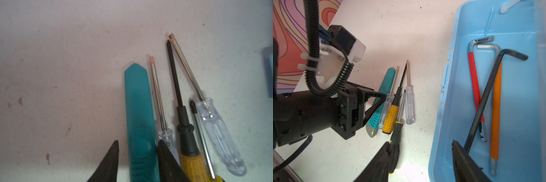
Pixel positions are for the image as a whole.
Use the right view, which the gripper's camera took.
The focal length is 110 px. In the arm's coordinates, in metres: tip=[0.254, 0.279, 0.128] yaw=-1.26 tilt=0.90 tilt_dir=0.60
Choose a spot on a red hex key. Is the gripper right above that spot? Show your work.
Red hex key: at (474, 84)
Going straight down, the gripper lands at: (430, 142)
Offset right in the image ~ 0.073 m
Offset up in the image ~ 0.087 m
Image right, in the arm's axes = (cos(yaw), sin(yaw)) = (cos(-1.26), sin(-1.26)) = (0.306, -0.952)
Image up, in the arm's axes = (-sin(yaw), cos(yaw)) = (0.952, 0.306)
Move = offset right * image right + offset up * image up = 0.073 * (0.306, -0.952) + 0.087 * (0.952, 0.306) = (0.105, -0.043) m
New position = tip + move = (0.254, 0.279) + (0.105, -0.043) = (0.359, 0.236) m
Length of the move = sqrt(0.105**2 + (-0.043)**2) = 0.113 m
Lined up (within 0.02 m)? 0.113 >= 0.02, so no
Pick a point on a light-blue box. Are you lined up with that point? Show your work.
Light-blue box: at (444, 90)
Going straight down, the gripper lands at: (430, 142)
Offset right in the image ~ 0.023 m
Offset up in the image ~ 0.062 m
Image right, in the arm's axes = (cos(yaw), sin(yaw)) = (cos(-1.26), sin(-1.26)) = (0.306, -0.952)
Image up, in the arm's axes = (-sin(yaw), cos(yaw)) = (0.952, 0.306)
Move = offset right * image right + offset up * image up = 0.023 * (0.306, -0.952) + 0.062 * (0.952, 0.306) = (0.066, -0.003) m
New position = tip + move = (0.254, 0.279) + (0.066, -0.003) = (0.320, 0.276) m
Length of the move = sqrt(0.066**2 + (-0.003)**2) = 0.066 m
Lined up (within 0.02 m)? 0.066 >= 0.02, so no
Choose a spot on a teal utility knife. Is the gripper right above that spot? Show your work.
Teal utility knife: at (386, 80)
Going straight down, the gripper lands at: (430, 142)
Offset right in the image ~ -0.119 m
Offset up in the image ~ 0.123 m
Image right, in the arm's axes = (cos(yaw), sin(yaw)) = (cos(-1.26), sin(-1.26)) = (0.306, -0.952)
Image up, in the arm's axes = (-sin(yaw), cos(yaw)) = (0.952, 0.306)
Move = offset right * image right + offset up * image up = -0.119 * (0.306, -0.952) + 0.123 * (0.952, 0.306) = (0.081, 0.151) m
New position = tip + move = (0.254, 0.279) + (0.081, 0.151) = (0.335, 0.430) m
Length of the move = sqrt(0.081**2 + 0.151**2) = 0.171 m
Lined up (within 0.02 m)? 0.171 >= 0.02, so no
